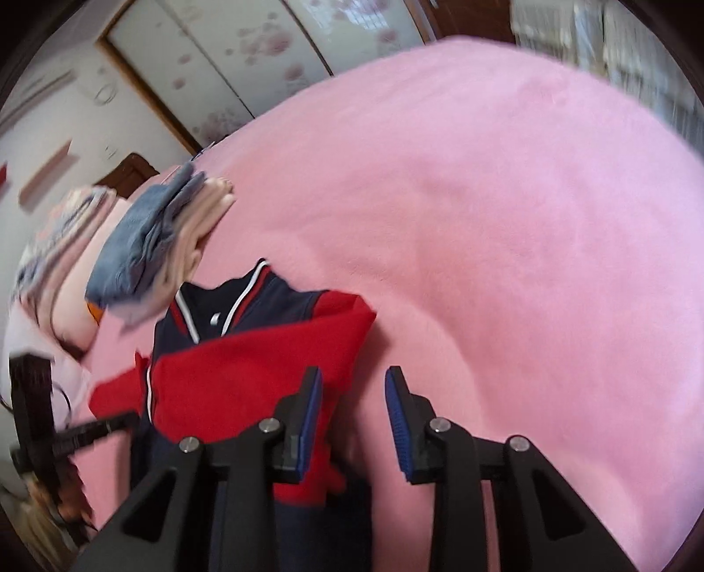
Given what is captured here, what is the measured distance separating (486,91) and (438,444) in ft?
1.553

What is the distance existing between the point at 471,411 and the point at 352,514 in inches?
3.36

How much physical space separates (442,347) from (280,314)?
123 mm

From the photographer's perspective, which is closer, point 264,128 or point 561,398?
point 561,398

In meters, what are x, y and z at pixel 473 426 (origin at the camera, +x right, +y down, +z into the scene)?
(0.062, 0.070, 0.114)

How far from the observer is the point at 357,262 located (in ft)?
0.710

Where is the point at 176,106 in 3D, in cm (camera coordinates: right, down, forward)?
(-147.8, -155.9, 155.3)

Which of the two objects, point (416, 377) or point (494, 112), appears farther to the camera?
point (494, 112)

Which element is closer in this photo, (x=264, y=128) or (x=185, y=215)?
(x=185, y=215)

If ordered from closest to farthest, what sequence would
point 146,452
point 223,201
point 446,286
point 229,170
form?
point 446,286 < point 146,452 < point 223,201 < point 229,170

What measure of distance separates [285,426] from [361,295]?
128 mm

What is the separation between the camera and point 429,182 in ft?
0.763

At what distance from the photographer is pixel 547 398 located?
4.01 inches

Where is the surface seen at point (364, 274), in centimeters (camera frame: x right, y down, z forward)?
(1.0, -0.9, 20.6)

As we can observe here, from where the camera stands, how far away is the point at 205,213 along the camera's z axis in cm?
42.5

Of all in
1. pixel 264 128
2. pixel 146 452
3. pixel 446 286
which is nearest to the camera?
pixel 446 286

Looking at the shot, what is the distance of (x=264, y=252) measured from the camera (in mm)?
290

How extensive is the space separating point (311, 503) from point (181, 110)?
263.0 centimetres

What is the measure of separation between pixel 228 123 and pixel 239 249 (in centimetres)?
213.7

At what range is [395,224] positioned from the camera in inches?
8.71

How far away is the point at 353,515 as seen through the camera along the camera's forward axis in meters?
0.105

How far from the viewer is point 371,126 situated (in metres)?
0.374

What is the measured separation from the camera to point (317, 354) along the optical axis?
153mm
